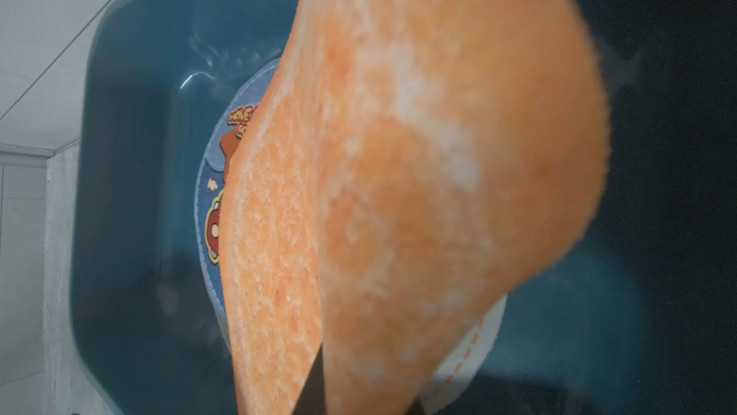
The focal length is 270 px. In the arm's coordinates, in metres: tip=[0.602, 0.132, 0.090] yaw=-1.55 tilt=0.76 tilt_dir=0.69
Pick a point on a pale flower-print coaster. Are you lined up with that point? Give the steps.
Pale flower-print coaster: pixel (458, 368)
Going straight down, the gripper lands at: (414, 295)
Offset right in the image ≈ 0.021 m
Offset up in the image ≈ -0.027 m
Image right, in the arm's axes = (cos(yaw), sin(yaw)) = (cos(-1.55), sin(-1.55)) = (0.021, -1.000)
Image up, in the arm's axes = (-sin(yaw), cos(yaw)) = (1.000, 0.021)
Move = offset right × image right + offset up × image up = 0.021 × (0.021, -1.000) + (-0.027) × (1.000, 0.021) = (-0.027, -0.022) m
Target = tip + move = (0.602, 0.132) + (-0.027, -0.022) = (0.575, 0.110) m
Distance to move = √((-0.027)² + (-0.022)²) = 0.035 m
Lined up (within 0.02 m)? 0.035 ≥ 0.02, so no
